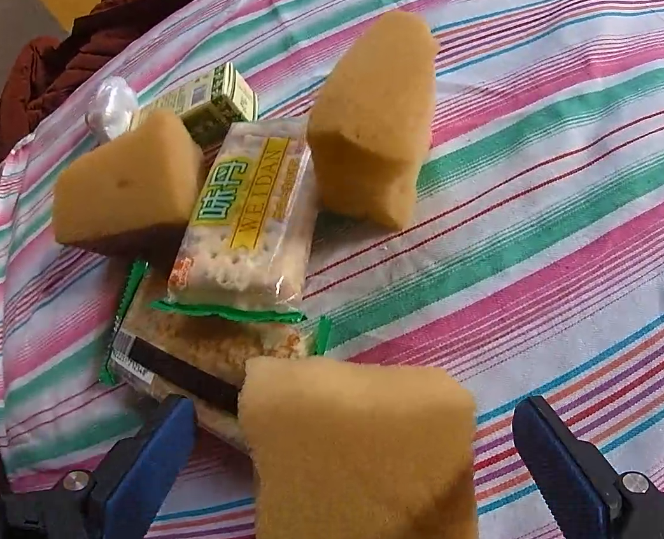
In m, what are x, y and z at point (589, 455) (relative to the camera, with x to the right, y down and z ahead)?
(0.059, 0.043, 0.069)

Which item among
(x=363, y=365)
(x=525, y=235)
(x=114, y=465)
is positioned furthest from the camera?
(x=525, y=235)

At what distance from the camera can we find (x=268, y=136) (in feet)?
0.55

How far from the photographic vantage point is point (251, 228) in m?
0.14

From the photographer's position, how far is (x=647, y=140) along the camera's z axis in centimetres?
12.6

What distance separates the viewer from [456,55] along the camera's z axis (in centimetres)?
17.3

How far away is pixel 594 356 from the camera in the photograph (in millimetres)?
112

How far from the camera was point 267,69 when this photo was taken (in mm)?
215

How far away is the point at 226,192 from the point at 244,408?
0.299 feet

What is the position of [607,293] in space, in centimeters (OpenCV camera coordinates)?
(10.0, 0.8, 11.7)

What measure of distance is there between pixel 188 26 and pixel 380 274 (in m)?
0.28

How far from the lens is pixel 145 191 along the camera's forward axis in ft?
0.50

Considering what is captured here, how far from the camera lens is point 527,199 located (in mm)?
139

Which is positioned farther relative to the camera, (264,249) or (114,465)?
(264,249)

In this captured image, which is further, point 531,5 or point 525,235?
point 531,5

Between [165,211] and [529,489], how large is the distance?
0.17 m

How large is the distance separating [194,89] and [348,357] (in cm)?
15.8

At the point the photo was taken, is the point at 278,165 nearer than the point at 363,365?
No

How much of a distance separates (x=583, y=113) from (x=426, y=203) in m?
0.09

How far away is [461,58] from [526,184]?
82mm

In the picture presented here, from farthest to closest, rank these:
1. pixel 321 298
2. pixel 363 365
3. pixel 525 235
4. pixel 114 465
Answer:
pixel 321 298 → pixel 525 235 → pixel 363 365 → pixel 114 465

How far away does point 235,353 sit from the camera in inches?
5.40

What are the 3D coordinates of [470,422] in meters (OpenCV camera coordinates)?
(0.036, 0.040, 0.092)
